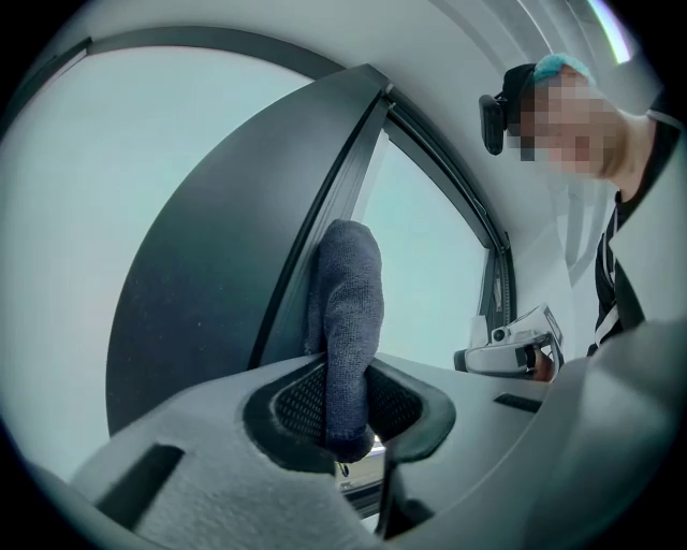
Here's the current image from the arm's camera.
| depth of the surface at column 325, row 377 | 9.3 centimetres. |
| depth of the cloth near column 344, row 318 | 9.5 centimetres. |
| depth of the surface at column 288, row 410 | 6.3 centimetres. |
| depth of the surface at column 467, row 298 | 55.2 centimetres. |
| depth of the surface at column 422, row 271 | 42.0 centimetres. |
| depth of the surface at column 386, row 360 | 9.1 centimetres. |
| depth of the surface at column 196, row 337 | 7.1 centimetres. |
